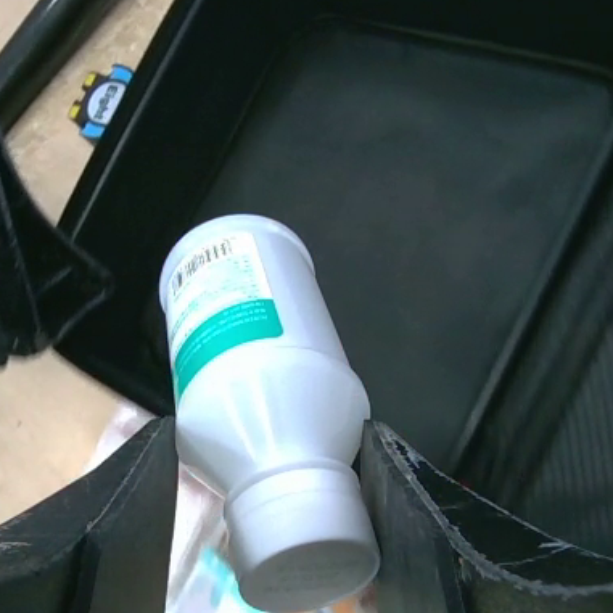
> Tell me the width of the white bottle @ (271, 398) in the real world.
Around 1.7 inches, I'd say.
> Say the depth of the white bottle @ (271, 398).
5.1 inches, roughly.
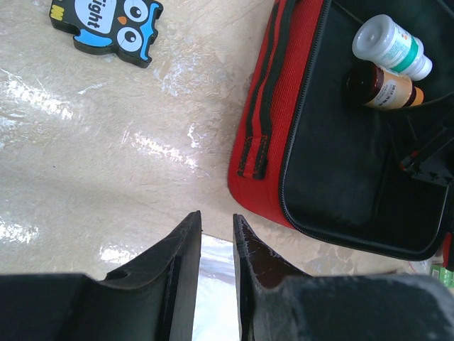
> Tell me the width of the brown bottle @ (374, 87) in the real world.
Around 1.6 inches, I'd say.
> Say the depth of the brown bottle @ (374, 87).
11.0 inches, roughly.
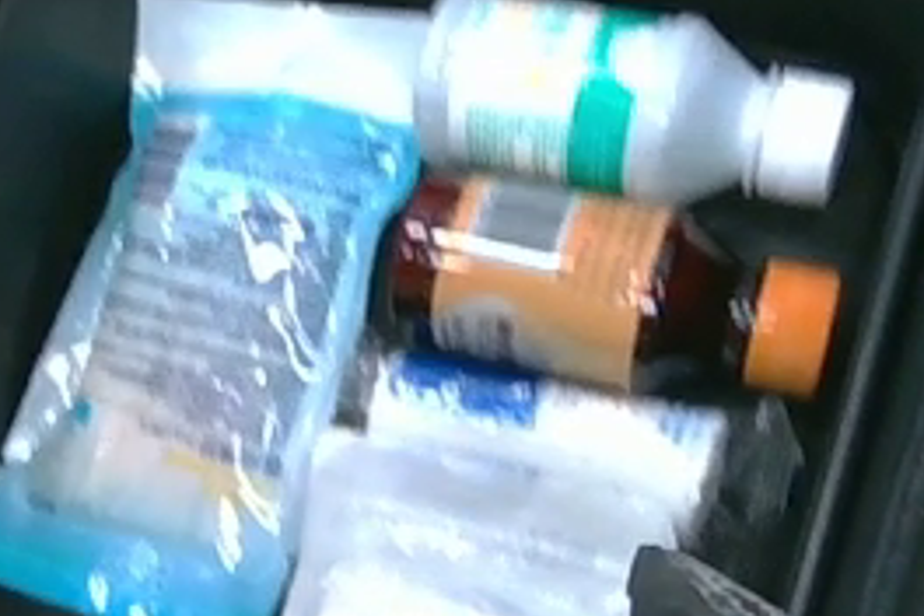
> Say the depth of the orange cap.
11.8 inches, roughly.
